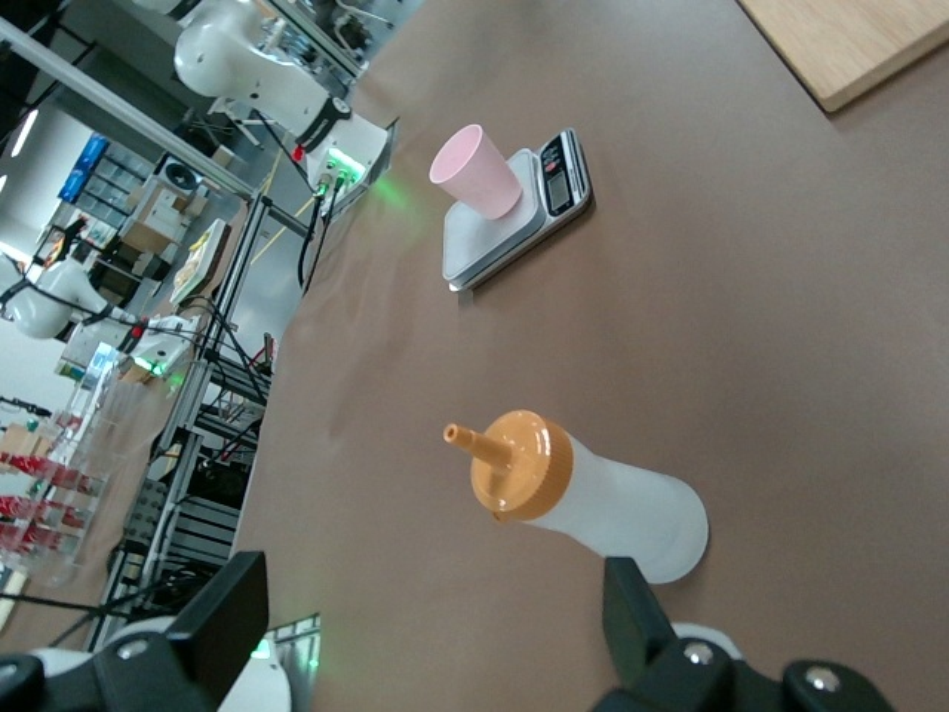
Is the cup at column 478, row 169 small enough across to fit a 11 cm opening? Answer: Yes.
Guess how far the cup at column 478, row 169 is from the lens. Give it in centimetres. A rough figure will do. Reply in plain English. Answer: Measured from the camera, the cup at column 478, row 169 is 59 cm away.
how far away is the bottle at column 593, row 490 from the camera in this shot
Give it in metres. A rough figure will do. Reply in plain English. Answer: The z-distance from the camera to the bottle at column 593, row 490 is 0.29 m.
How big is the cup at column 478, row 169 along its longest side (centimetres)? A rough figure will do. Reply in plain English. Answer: The estimate for the length of the cup at column 478, row 169 is 10 cm.
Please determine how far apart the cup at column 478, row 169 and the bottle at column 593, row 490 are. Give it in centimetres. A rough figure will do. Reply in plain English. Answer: The cup at column 478, row 169 and the bottle at column 593, row 490 sit about 41 cm from each other.
